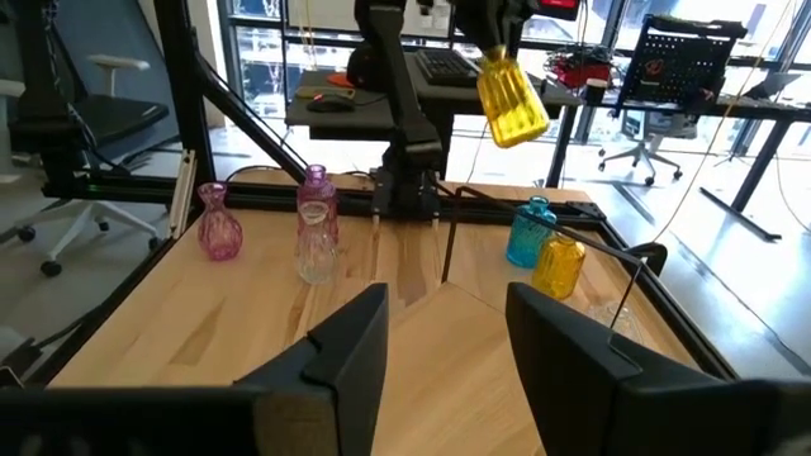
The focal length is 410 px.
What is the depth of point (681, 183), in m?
3.397
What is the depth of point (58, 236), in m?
2.020
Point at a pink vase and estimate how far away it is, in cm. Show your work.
Position in the image: (218, 232)
Opposite edges: (220, 184), (220, 260)
Size in pixels = 260 - 184 = 76 px
True size ≈ 11.3 cm
Depth = focal length * true size / size in pixels = 410 * 11.3 / 76 = 61.0 cm
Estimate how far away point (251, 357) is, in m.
0.463
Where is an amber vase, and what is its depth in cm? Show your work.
Position in the image: (555, 274)
Opposite edges: (539, 259), (579, 274)
Size in pixels = sqrt((579 - 539)^2 + (274 - 259)^2) = 43 px
True size ≈ 5.8 cm
Depth = focal length * true size / size in pixels = 410 * 5.8 / 43 = 55.3 cm
